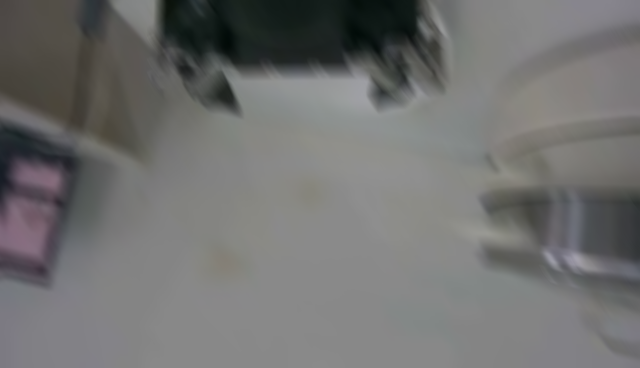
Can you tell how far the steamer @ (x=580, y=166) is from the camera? ~11 inches
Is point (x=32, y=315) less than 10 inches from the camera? no
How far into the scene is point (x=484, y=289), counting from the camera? ~26 inches
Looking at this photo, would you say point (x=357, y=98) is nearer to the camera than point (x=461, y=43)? no
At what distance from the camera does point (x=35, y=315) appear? ~27 inches
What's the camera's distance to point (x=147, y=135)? ~29 inches
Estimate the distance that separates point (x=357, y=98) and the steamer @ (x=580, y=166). ~11 inches
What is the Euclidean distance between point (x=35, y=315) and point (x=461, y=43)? ~37 inches
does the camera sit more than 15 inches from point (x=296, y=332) yes
